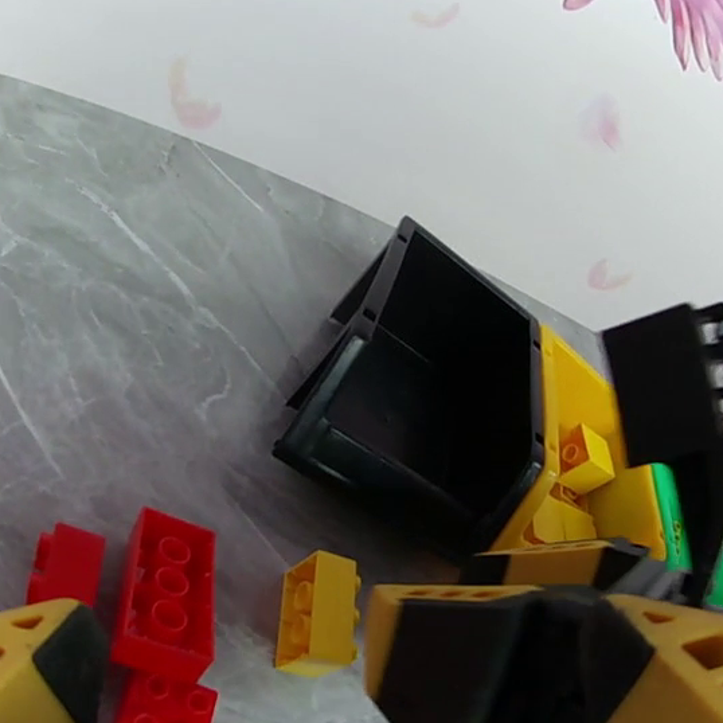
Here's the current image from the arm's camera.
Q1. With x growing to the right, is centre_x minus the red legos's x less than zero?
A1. no

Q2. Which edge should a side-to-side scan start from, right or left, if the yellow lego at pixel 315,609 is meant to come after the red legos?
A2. left

